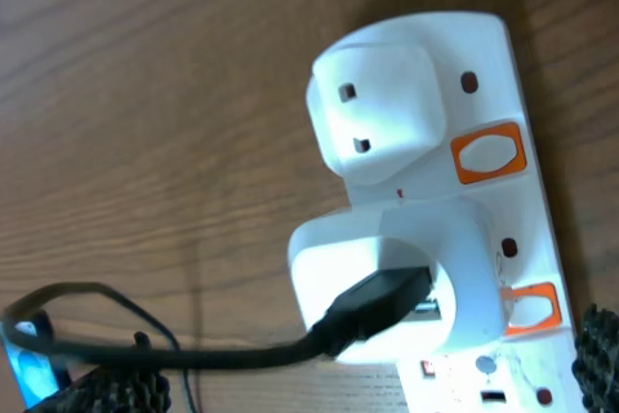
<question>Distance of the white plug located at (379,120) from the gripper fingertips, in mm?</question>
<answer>79 millimetres</answer>
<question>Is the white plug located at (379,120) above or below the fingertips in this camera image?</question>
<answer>above</answer>
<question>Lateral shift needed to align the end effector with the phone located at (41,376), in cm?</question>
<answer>26.5 centimetres left</answer>
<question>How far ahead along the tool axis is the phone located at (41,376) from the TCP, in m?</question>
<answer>0.186 metres</answer>
